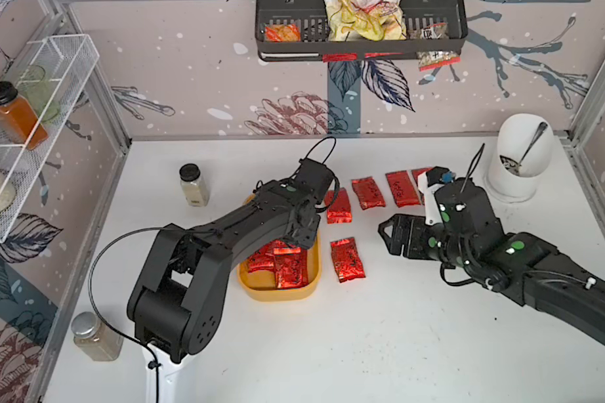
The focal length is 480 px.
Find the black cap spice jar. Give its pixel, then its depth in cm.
(192, 182), 103.3 cm
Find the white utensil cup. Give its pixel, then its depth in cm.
(523, 148), 104.2 cm
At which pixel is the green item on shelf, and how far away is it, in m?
(40, 92), 0.768 m
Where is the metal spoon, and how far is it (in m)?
(514, 167), 1.102 m
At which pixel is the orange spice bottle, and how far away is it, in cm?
(17, 120), 74.6 cm
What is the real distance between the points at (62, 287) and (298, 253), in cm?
51.1
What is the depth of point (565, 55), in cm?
112.2
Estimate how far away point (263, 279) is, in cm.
96.8
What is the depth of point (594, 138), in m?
1.229
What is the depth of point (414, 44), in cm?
92.4
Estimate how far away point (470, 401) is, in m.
0.826
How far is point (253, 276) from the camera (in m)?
0.970
